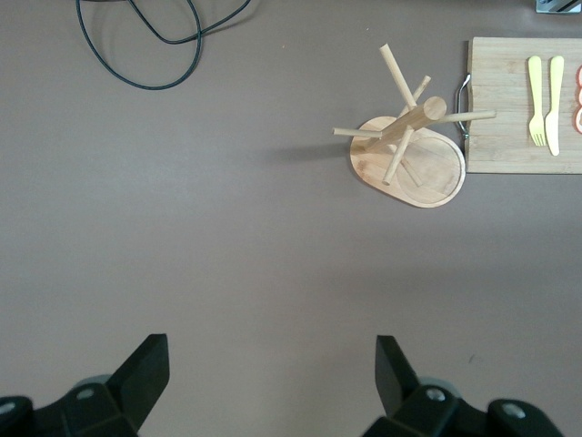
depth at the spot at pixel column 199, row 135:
0.64 meters
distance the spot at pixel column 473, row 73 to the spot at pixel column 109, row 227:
0.72 meters
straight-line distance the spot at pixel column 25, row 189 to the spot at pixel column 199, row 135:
0.33 meters
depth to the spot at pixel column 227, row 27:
0.63 meters
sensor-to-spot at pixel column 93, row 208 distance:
0.65 meters
